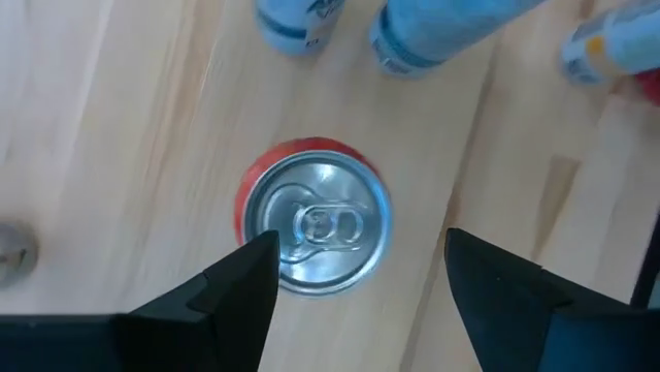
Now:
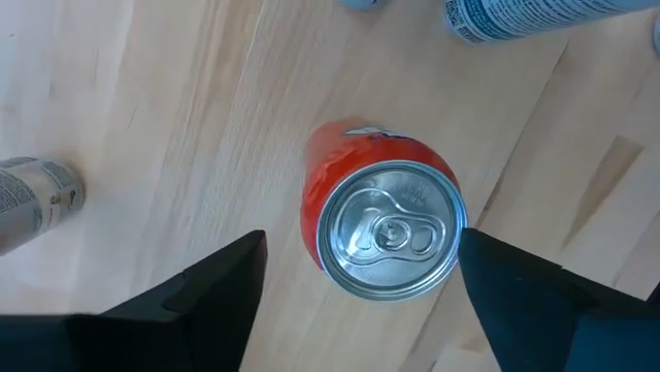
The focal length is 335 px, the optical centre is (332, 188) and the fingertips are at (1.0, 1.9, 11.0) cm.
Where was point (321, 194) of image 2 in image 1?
[244, 195]
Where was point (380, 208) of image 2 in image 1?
[303, 201]
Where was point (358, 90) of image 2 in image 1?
[301, 126]
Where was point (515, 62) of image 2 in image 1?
[443, 90]
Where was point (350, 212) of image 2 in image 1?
[273, 207]
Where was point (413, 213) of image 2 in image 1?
[334, 201]
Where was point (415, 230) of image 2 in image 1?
[339, 218]
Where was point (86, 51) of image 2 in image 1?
[47, 112]
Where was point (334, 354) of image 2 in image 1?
out of view
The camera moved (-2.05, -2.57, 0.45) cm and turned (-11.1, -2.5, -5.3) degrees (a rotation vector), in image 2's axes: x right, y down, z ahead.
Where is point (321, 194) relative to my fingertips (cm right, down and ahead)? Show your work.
Match in image 1: (244, 195)
Lens distortion: small
Corrected for the turn = (244, 195) rotated by (11.1, 2.5, 5.3) degrees = (261, 122)
Shift in y = 122 − 194 = -72 px
Pixels from centre = 122 − 188 = -66 px
Depth = (focal length × move down − pixels from centre × move ahead) ÷ shift = (335 × (-2.57) − (-66) × 0.45) ÷ (-72) = (-860.95 − (-29.7)) ÷ (-72) = -831.25 ÷ (-72) = 11.5 cm
Right of the camera = (x − centre x) × depth ÷ focal length = (321 − 332) × 11.5 ÷ 335 = -0.4 cm
Down from the camera = (y − centre y) × depth ÷ focal length = (194 − 188) × 11.5 ÷ 335 = 0.2 cm
Offset = (right, down, depth) − fingertips = (-0.4, 0.2, 11.5) − (1.0, 1.9, 11.0) = (-1.4, -1.7, 0.5) cm
Between the fingers? maybe
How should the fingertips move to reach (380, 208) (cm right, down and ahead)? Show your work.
Match in image 1: (303, 201)
Lens distortion: small
Corrected for the turn = (303, 201) rotated by (11.1, 2.5, 5.3) degrees = (319, 134)
Shift in y = 134 − 208 = -74 px
Pixels from centre = 134 − 188 = -54 px
Depth = (focal length × move down − pixels from centre × move ahead) ÷ shift = (335 × (-2.57) − (-54) × 0.45) ÷ (-74) = (-860.95 − (-24.3)) ÷ (-74) = -836.65 ÷ (-74) = 11.3 cm
Right of the camera = (x − centre x) × depth ÷ focal length = (380 − 332) × 11.3 ÷ 335 = 1.6 cm
Down from the camera = (y − centre y) × depth ÷ focal length = (208 − 188) × 11.3 ÷ 335 = 0.7 cm
Offset = (right, down, depth) − fingertips = (1.6, 0.7, 11.3) − (1.0, 1.9, 11.0) = (0.6, -1.2, 0.3) cm
Between the fingers? maybe
